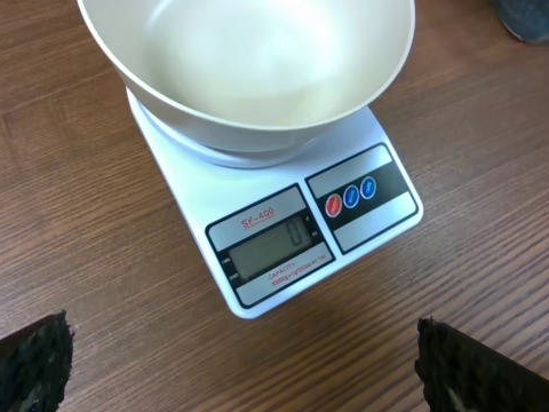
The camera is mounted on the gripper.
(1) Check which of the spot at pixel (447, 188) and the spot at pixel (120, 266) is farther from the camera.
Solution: The spot at pixel (447, 188)
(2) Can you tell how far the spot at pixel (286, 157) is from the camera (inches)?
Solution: 9.1 inches
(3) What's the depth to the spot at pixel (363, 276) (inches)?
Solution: 10.2 inches
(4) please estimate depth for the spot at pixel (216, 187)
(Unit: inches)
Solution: 9.0 inches
